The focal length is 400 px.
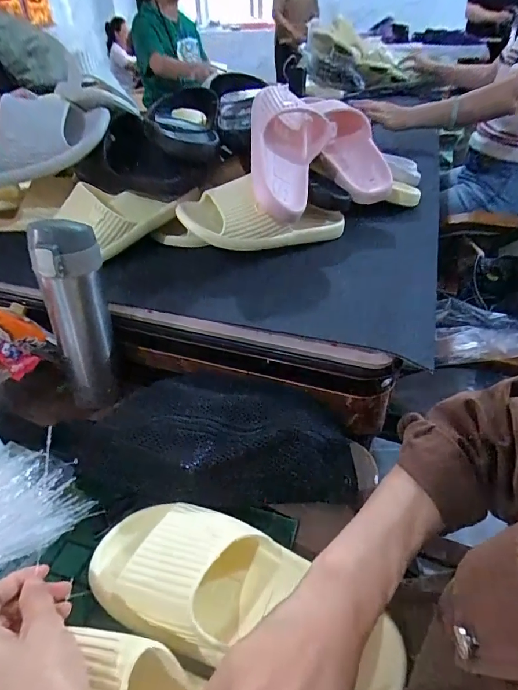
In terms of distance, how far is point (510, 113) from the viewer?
1.011 m

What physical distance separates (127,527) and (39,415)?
209 mm

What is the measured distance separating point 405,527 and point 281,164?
0.459 meters

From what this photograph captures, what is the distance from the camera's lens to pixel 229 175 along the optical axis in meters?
0.609

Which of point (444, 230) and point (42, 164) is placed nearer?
point (42, 164)

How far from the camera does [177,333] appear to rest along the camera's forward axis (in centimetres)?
48.1

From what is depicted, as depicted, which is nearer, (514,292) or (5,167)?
(5,167)

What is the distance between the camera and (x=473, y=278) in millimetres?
967

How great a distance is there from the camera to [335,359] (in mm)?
426

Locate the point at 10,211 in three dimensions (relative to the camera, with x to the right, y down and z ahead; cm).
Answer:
(-39.2, -21.0, 63.6)

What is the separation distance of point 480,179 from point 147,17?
1525 mm

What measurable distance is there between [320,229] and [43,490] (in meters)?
0.465

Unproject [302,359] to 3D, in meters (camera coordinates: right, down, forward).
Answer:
(0.047, 0.015, 0.439)

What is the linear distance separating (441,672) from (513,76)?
1176 mm

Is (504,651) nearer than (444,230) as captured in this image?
Yes

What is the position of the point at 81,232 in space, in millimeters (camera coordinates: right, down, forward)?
(-176, -111, 401)

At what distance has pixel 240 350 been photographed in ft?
1.512

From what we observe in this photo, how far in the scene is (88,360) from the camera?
0.475m

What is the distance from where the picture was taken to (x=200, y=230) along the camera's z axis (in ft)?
1.720

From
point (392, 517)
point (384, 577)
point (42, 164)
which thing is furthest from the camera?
point (42, 164)

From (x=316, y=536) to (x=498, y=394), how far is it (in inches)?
8.10

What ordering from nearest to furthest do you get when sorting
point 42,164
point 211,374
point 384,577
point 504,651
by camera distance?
point 504,651
point 384,577
point 211,374
point 42,164

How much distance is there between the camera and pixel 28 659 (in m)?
0.230
